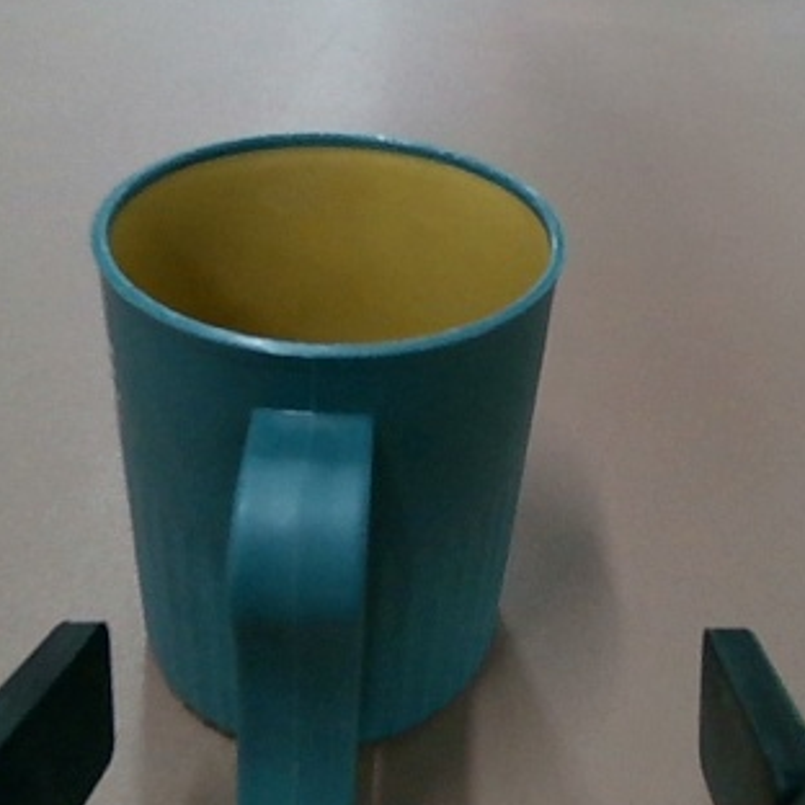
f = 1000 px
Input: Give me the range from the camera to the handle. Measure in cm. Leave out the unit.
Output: 13.4
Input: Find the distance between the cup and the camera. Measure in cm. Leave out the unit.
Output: 22.0
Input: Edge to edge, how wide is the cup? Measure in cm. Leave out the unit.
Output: 6.8
